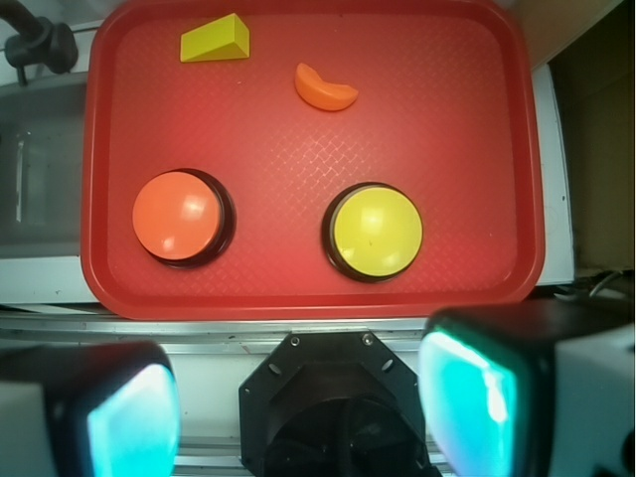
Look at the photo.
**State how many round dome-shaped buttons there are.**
two

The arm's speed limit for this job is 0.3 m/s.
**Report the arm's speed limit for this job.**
0.3 m/s

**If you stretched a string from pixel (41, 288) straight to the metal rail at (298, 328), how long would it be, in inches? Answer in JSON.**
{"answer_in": 9.5}

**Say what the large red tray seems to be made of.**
It seems to be made of plastic.

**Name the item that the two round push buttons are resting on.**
the red tray

